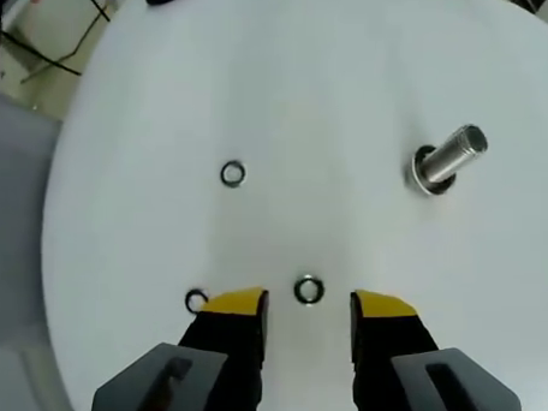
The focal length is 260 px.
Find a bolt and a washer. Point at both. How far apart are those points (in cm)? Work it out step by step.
Bolt: at (452, 156), depth ≈ 12.2 cm
Washer: at (310, 289), depth ≈ 14.9 cm
Offset across the image ≈ 11.1 cm
Depth offset = 14.9 − 12.2 = 2.7 cm
Total distance = √(offset across the image² + depth offset²) = √(11.1² + 2.7²) = 11.4 cm
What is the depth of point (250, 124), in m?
0.181
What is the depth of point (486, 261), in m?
0.153
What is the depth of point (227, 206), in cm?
16.3
